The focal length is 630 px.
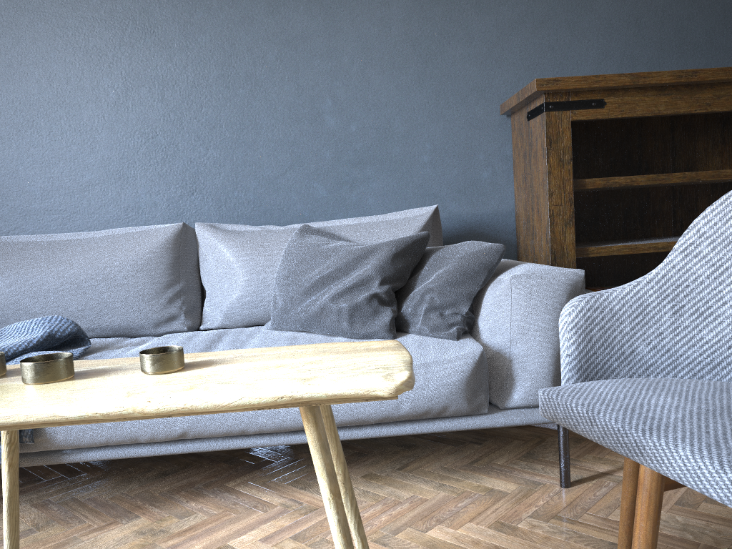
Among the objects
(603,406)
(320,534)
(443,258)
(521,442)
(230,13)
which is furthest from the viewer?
(230,13)

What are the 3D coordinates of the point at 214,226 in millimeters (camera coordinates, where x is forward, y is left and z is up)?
(2202, 528, 200)

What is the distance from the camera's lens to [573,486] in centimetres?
172

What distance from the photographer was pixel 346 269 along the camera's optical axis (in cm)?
185

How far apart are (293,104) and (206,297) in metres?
0.83

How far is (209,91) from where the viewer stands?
8.01ft

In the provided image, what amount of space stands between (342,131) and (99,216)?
3.29 feet

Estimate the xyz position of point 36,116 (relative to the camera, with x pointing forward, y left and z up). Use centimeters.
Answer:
(242, 126, 64)

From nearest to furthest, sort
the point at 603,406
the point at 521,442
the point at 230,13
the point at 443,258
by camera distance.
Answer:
the point at 603,406 < the point at 443,258 < the point at 521,442 < the point at 230,13

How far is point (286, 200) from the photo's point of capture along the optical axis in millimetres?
2492

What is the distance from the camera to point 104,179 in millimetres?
2454

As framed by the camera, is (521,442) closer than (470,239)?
Yes

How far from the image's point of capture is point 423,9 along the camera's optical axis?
8.03 feet

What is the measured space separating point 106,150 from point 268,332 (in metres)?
1.06

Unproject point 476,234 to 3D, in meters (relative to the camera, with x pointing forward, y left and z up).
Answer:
(2.54, -0.44, 0.20)

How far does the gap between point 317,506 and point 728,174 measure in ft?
5.70

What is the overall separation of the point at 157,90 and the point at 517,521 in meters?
1.97

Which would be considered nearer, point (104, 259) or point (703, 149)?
point (104, 259)

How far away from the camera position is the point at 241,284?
83.3 inches

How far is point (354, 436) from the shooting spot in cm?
162

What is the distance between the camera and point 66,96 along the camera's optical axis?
2.42 m

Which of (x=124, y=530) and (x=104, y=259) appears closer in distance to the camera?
(x=124, y=530)

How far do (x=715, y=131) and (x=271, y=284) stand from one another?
1833mm
